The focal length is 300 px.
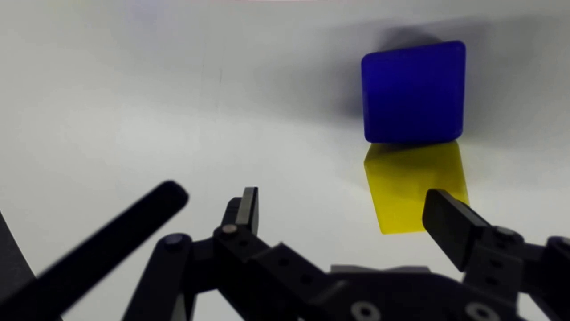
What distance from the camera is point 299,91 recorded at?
0.763ft

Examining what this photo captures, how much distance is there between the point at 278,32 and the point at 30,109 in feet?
1.077

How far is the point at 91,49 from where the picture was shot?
299 millimetres

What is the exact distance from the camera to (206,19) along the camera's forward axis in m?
0.244

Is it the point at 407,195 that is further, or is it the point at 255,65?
the point at 255,65

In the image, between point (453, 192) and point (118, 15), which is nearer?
point (453, 192)

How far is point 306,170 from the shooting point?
0.250 meters

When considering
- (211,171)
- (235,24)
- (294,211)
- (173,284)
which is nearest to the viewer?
(173,284)

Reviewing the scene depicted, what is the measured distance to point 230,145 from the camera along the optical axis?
270mm

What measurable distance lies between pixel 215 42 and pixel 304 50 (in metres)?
0.076

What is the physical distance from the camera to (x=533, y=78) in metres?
0.178

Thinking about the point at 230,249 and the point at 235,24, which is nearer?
the point at 230,249

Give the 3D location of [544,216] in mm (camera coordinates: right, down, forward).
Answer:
(170, 36, 196)

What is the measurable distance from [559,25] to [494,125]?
0.060 meters

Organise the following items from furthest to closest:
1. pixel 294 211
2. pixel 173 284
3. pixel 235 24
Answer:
pixel 294 211, pixel 235 24, pixel 173 284

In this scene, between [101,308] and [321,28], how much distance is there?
46.7cm

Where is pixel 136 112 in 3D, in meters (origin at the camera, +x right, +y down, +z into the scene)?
(-0.142, -0.047, 0.301)

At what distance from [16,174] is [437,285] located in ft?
1.723

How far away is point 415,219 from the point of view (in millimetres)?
177

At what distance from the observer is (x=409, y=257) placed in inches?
9.37

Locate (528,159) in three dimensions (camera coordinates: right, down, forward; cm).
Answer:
(15.5, 0.0, 19.0)

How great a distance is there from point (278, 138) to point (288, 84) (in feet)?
0.147

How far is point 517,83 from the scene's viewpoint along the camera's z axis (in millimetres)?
181
